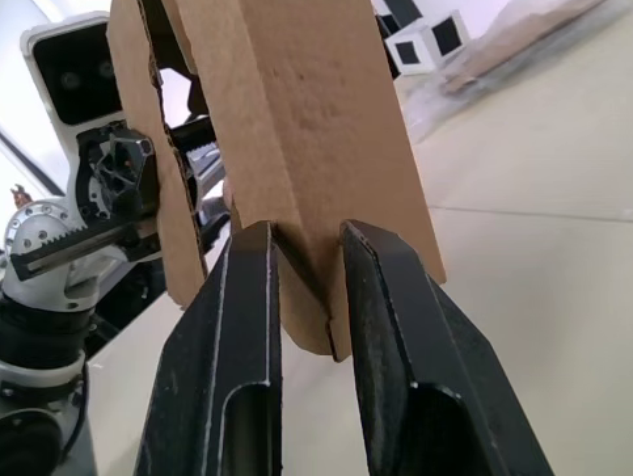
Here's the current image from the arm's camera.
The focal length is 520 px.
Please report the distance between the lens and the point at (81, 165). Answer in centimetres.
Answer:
about 20.9 cm
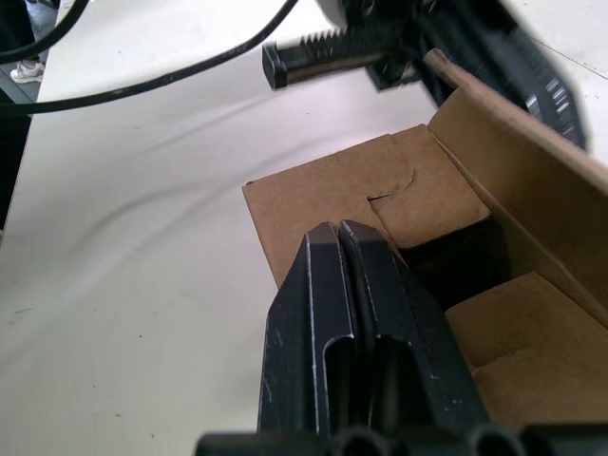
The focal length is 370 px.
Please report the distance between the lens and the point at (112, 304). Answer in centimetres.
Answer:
about 17.7 cm
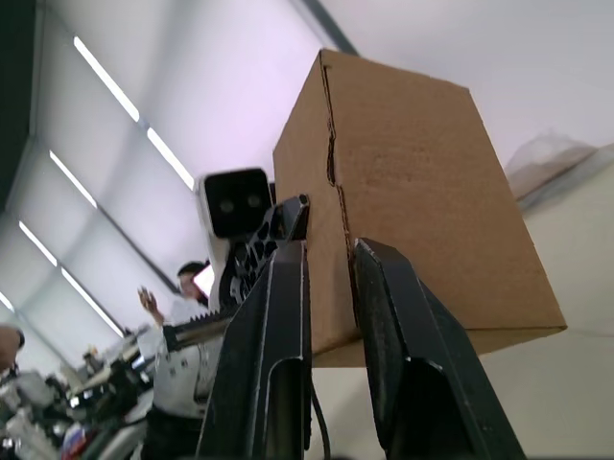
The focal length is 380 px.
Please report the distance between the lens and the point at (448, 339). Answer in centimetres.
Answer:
about 6.5 cm
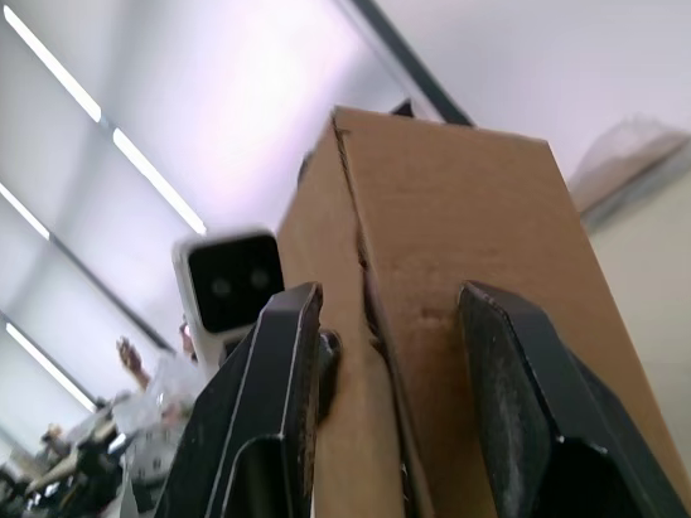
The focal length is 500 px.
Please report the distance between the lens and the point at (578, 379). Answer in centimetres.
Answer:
about 6.4 cm
